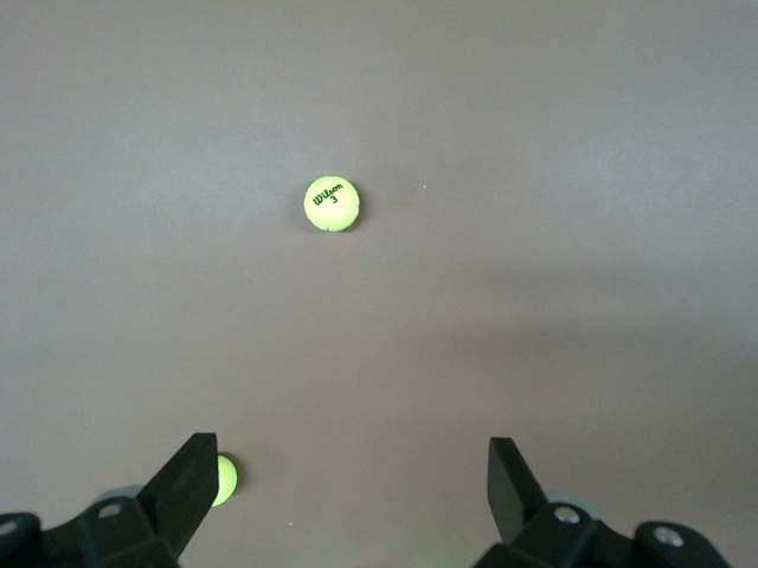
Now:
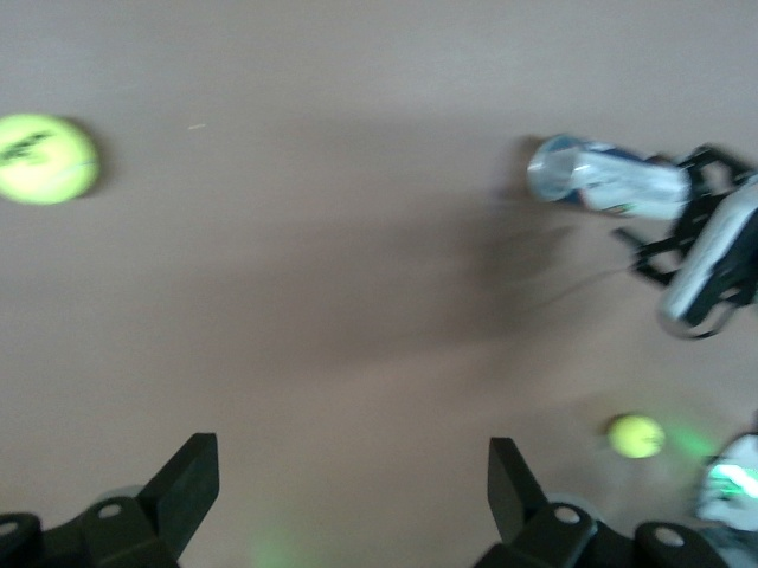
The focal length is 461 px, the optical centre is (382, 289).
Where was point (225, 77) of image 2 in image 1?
[449, 154]
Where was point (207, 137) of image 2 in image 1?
[432, 194]
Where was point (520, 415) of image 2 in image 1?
[700, 474]
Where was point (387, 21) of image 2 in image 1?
[567, 112]
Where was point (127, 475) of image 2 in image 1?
[340, 448]
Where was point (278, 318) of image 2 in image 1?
[468, 334]
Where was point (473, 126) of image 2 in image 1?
[639, 186]
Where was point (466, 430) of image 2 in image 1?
[636, 476]
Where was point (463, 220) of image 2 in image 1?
[631, 265]
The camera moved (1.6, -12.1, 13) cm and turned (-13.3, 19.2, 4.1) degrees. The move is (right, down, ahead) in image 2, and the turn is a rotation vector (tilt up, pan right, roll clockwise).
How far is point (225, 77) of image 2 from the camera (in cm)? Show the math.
Match in image 1: (449, 154)
Lens distortion: small
With the camera's turn undone = (449, 154) rotated by (13.3, -19.2, -4.1) degrees = (276, 24)
Parallax in y = 24 - 77 = -53 px
Pixels from centre = 24 - 289 = -265 px
Depth = (focal length · move down - pixels from centre · move ahead) / parallax = (461 · (-12.1) - (-265) · 13) / (-53) = (-5578.1 - (-3445)) / (-53) = -2133.1 / (-53) = 40.2 cm
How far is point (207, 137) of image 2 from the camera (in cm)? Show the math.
Match in image 1: (432, 194)
Lens distortion: small
With the camera's turn undone = (432, 194) rotated by (13.3, -19.2, -4.1) degrees = (261, 72)
Parallax in y = 72 - 137 = -65 px
Pixels from centre = 72 - 289 = -217 px
Depth = (focal length · move down - pixels from centre · move ahead) / parallax = (461 · (-12.1) - (-217) · 13) / (-65) = (-5578.1 - (-2821)) / (-65) = -2757.1 / (-65) = 42.4 cm
